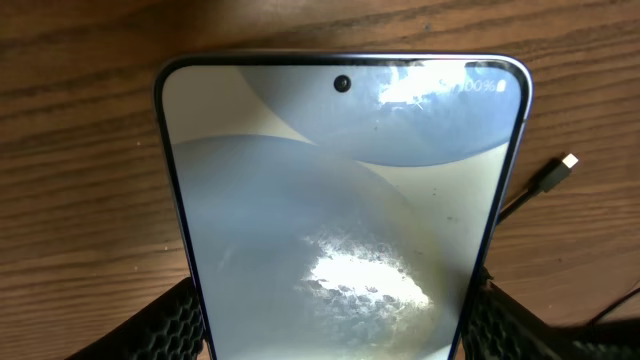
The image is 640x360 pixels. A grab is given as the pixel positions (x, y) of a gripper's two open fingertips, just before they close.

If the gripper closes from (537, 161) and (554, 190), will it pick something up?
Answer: Yes

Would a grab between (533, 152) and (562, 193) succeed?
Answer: Yes

